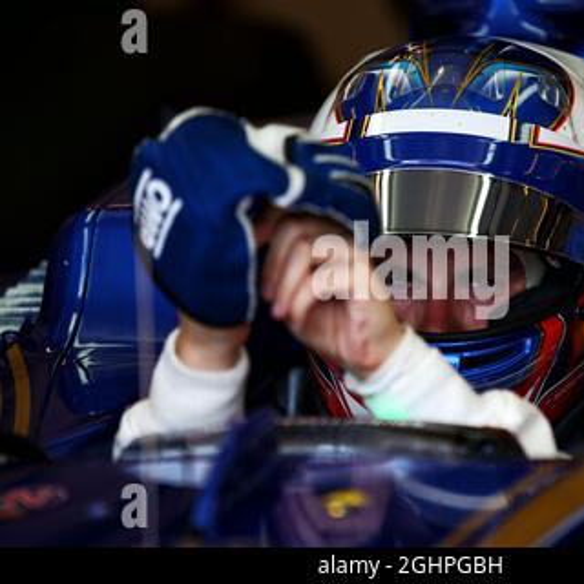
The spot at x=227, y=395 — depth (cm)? 195.6 centimeters.
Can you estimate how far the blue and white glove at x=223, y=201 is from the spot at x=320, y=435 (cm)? 19.7 centimeters.
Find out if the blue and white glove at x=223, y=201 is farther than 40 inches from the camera Yes.
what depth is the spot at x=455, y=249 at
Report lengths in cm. 213.8 centimeters.
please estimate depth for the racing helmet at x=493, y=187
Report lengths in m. 2.129 meters.
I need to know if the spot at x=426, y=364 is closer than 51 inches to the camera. No.
